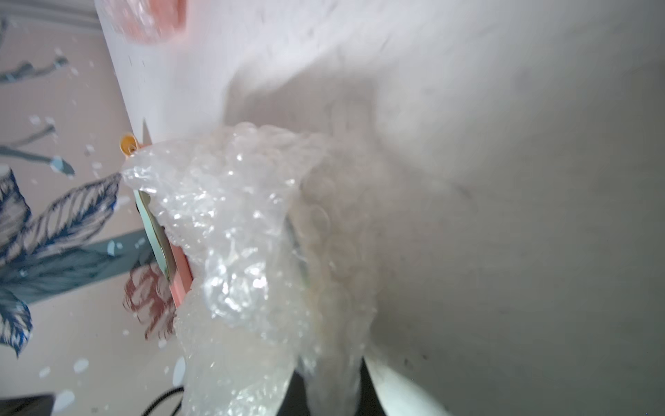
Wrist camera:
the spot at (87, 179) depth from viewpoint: 53.5 centimeters
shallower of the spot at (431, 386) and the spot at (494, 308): the spot at (494, 308)
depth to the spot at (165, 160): 8.7 centimeters
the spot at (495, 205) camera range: 5.4 centimeters
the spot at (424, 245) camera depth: 6.9 centimeters
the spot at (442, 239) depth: 6.5 centimeters
